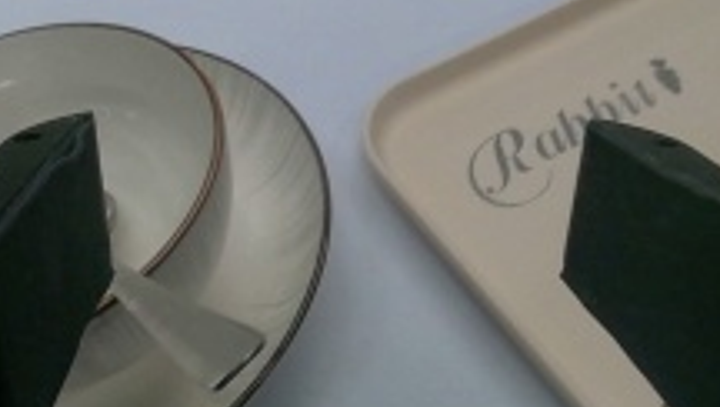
Who's farther from the camera here, the surface at (591, 71) or the plate at pixel (275, 198)?
Answer:
Probably the surface at (591, 71).
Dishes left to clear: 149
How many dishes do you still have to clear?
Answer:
149 dishes
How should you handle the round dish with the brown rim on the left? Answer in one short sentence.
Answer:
Grip it gently by the rim and keep it level, as it may chip or break.
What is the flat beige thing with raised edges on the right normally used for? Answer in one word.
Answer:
Carrying
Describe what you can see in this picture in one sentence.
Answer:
Between two dark gripper fingers, a pale bowl with a brown rim sits on a dark-rimmed plate with a metal utensil on the left, and a beige tray printed with the word Rabbit lies on the right, all on a pale surface.
